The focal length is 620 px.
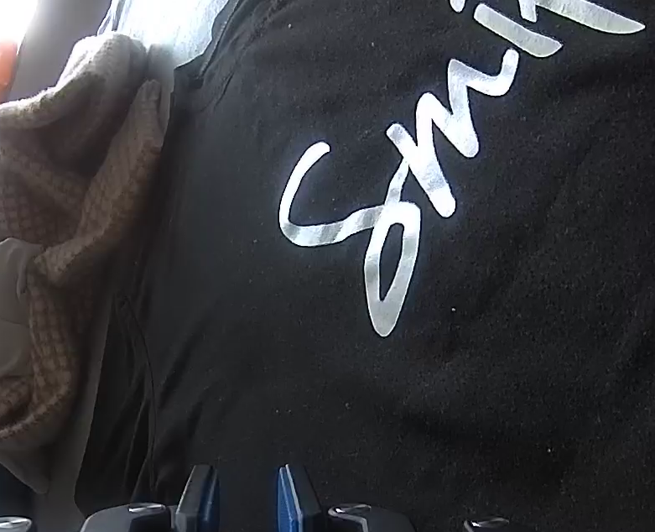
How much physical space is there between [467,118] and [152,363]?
22.8 cm

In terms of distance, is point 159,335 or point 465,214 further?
point 159,335

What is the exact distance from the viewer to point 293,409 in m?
0.20

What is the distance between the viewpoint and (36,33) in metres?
1.42

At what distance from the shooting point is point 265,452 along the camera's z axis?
0.21 meters

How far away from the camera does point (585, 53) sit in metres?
0.13

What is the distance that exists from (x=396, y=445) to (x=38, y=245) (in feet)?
1.43

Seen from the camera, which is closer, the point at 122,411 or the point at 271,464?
the point at 271,464

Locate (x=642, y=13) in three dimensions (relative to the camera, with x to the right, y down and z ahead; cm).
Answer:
(7.1, -5.7, 11.9)

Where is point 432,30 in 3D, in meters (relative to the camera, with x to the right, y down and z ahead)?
(0.033, -0.072, 0.181)

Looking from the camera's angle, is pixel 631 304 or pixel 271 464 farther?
pixel 271 464

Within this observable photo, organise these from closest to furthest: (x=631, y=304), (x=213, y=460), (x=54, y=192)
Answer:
(x=631, y=304) → (x=213, y=460) → (x=54, y=192)

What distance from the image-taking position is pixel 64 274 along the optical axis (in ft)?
1.52

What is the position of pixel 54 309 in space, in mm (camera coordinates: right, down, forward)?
(-227, 33, 487)

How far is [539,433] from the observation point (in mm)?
122

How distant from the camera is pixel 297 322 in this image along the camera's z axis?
211 millimetres

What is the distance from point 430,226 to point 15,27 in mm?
1812

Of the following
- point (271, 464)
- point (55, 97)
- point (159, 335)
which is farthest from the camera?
point (55, 97)

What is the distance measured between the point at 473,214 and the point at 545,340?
0.131 ft

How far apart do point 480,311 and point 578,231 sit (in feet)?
0.10

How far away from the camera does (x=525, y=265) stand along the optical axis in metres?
0.14

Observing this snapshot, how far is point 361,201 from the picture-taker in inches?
7.69

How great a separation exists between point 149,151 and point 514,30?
1.016 ft
